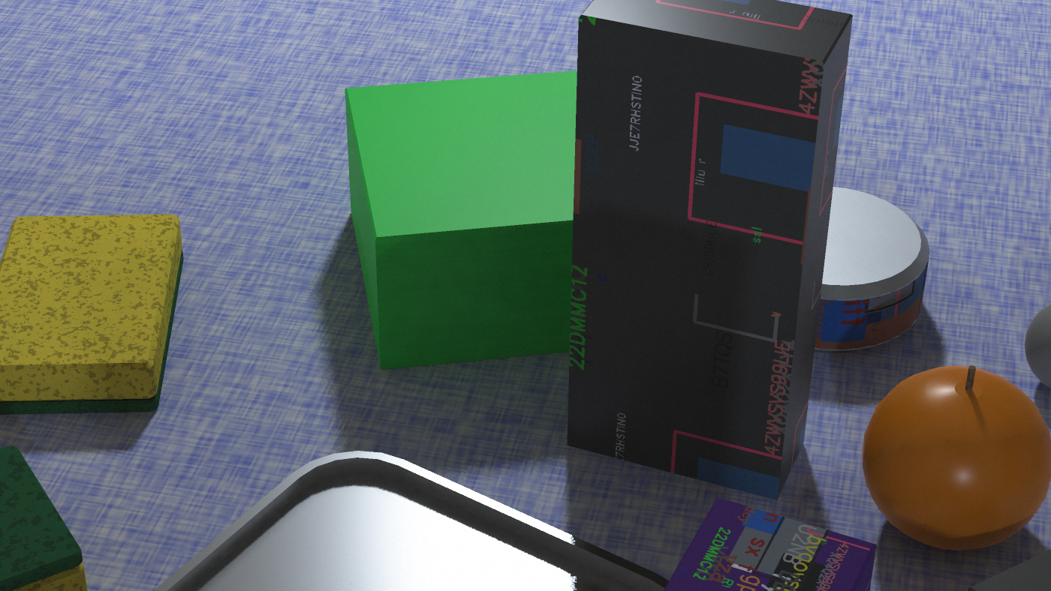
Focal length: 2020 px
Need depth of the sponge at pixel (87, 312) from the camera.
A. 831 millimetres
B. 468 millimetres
A
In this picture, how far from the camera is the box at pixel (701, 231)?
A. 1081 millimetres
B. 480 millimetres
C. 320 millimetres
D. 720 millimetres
D
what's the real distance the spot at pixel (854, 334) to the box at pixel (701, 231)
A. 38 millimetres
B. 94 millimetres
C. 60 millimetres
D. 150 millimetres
D
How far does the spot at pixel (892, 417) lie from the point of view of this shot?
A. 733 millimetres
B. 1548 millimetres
A
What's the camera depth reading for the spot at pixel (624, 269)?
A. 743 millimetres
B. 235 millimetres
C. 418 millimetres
A
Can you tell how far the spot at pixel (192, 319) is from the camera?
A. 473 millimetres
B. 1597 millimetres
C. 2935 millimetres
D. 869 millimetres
D
